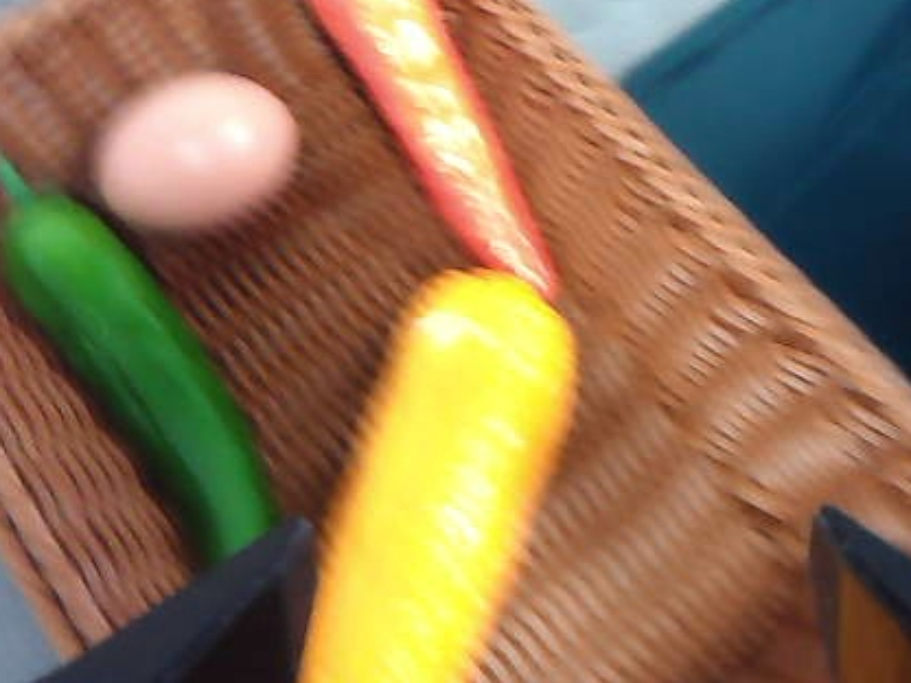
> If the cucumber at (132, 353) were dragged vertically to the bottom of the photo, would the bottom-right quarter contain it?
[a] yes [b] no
[b] no
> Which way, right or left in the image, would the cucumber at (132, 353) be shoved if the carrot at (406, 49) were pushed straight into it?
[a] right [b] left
[b] left
